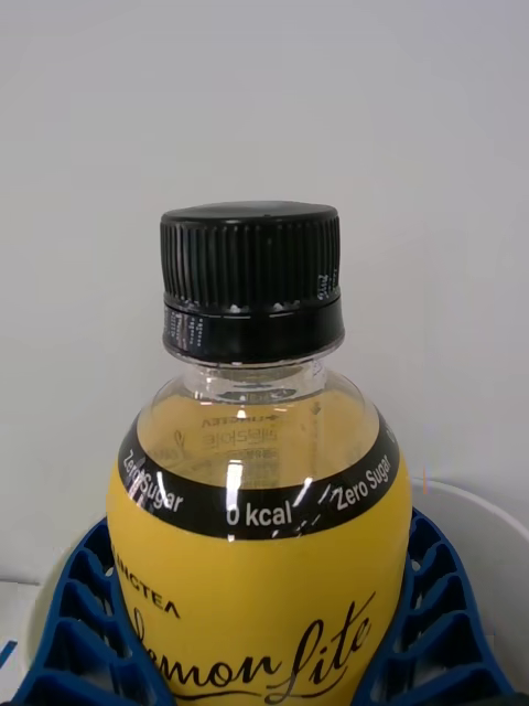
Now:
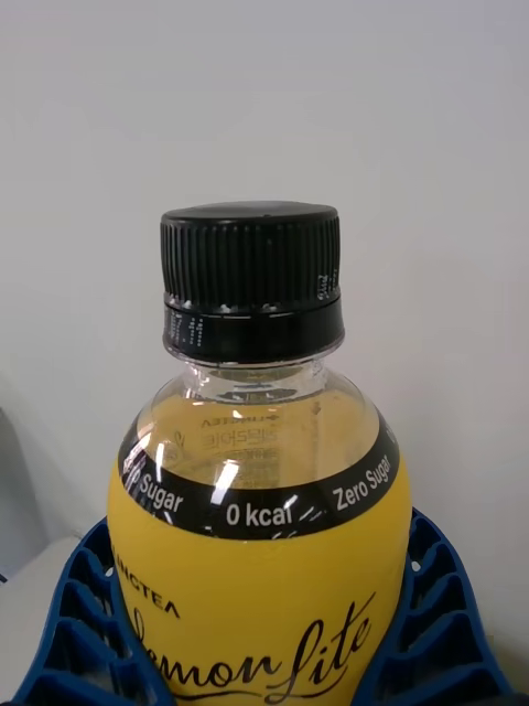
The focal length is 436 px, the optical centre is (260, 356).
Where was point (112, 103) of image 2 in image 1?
out of view
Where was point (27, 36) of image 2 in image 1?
out of view
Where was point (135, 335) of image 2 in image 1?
out of view
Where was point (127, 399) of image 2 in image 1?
out of view
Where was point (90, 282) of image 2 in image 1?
out of view
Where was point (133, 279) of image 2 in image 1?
out of view
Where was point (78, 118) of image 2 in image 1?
out of view
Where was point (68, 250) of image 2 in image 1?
out of view
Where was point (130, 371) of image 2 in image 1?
out of view
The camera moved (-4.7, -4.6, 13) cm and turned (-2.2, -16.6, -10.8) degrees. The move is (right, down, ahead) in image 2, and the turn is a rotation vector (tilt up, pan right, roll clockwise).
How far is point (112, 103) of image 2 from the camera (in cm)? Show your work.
Match in image 1: out of view, so can't triangulate
Estimated depth ~ 28.0 cm
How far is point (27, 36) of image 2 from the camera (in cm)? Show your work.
Match in image 1: out of view, so can't triangulate
Estimated depth ~ 29.5 cm
